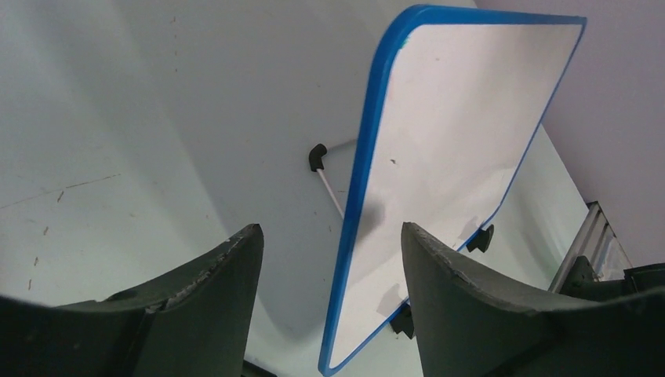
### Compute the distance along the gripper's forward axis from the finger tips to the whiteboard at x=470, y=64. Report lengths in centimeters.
5.8

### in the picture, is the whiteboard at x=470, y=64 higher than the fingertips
yes

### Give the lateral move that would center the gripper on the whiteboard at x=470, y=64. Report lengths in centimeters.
6.2 to the right

